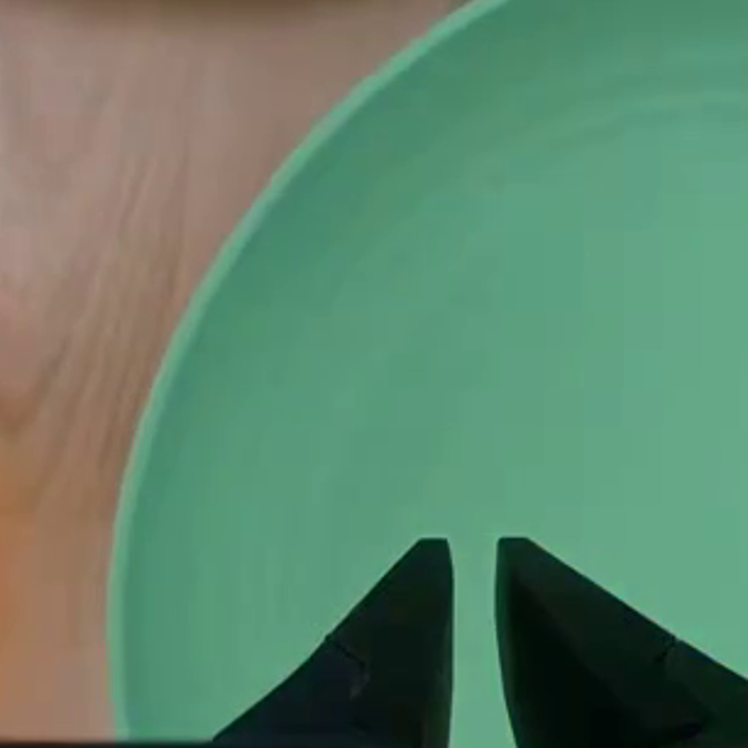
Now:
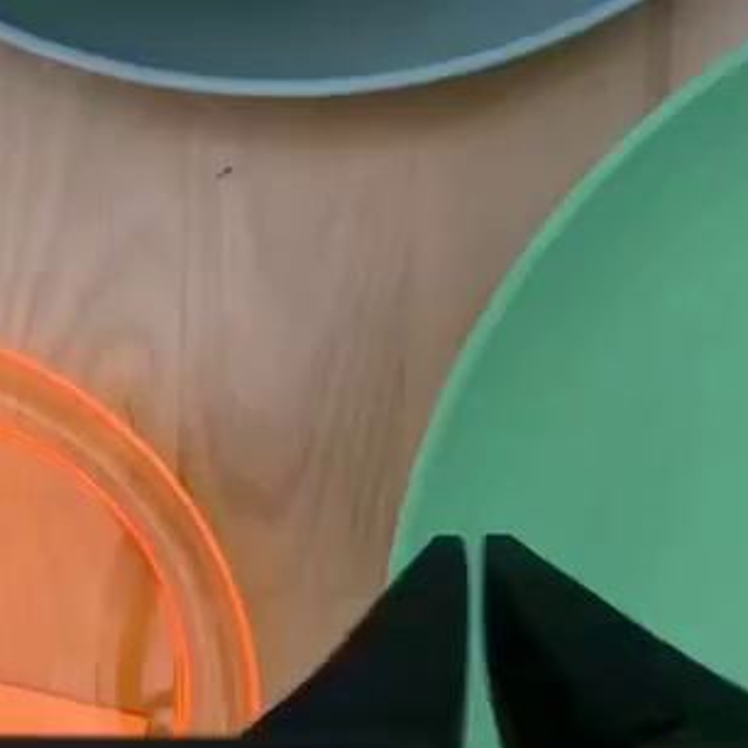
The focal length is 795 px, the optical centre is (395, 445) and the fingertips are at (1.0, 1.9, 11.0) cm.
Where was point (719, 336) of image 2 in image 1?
[497, 277]
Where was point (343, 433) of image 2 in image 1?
[103, 338]
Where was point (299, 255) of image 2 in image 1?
[61, 135]
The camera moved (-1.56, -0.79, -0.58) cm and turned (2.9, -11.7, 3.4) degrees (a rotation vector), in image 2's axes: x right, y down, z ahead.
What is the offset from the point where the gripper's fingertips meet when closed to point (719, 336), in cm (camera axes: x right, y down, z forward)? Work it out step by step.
In image 1: (497, 277)
Lens distortion: small
With the camera's turn undone = (497, 277) rotated by (-2.9, 11.7, -3.4) degrees = (657, 301)
Disparity in x = 657 − 719 = -62 px
Pixels from centre = 657 − 395 = 262 px
Depth = (focal length × move right − pixels from centre × move ahead) ÷ disparity = (795 × (-1.56) − 262 × (-0.58)) ÷ (-62) = (-1240.2 − (-151.96)) ÷ (-62) = -1088.24 ÷ (-62) = 17.6 cm
Right of the camera = (x − centre x) × depth ÷ focal length = (719 − 395) × 17.6 ÷ 795 = 7.2 cm
Down from the camera = (y − centre y) × depth ÷ focal length = (336 − 445) × 17.6 ÷ 795 = -2.4 cm
From the fingertips = (right, down, depth) − fingertips = (7.2, -2.4, 17.6) − (1.0, 1.9, 11.0) = (6.2, -4.3, 6.6) cm
Between the fingers? no
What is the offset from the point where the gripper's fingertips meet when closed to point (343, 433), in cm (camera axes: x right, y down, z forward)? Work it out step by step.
In image 1: (103, 338)
Lens distortion: small
With the camera's turn undone = (103, 338) rotated by (-2.9, 11.7, -3.4) degrees = (273, 395)
Disparity in x = 273 − 343 = -70 px
Pixels from centre = 273 − 395 = -122 px
Depth = (focal length × move right − pixels from centre × move ahead) ÷ disparity = (795 × (-1.56) − (-122) × (-0.58)) ÷ (-70) = (-1240.2 − 70.76) ÷ (-70) = -1310.96 ÷ (-70) = 18.7 cm
Right of the camera = (x − centre x) × depth ÷ focal length = (343 − 395) × 18.7 ÷ 795 = -1.2 cm
Down from the camera = (y − centre y) × depth ÷ focal length = (433 − 445) × 18.7 ÷ 795 = -0.3 cm
From the fingertips = (right, down, depth) − fingertips = (-1.2, -0.3, 18.7) − (1.0, 1.9, 11.0) = (-2.2, -2.2, 7.7) cm
Between the fingers? no
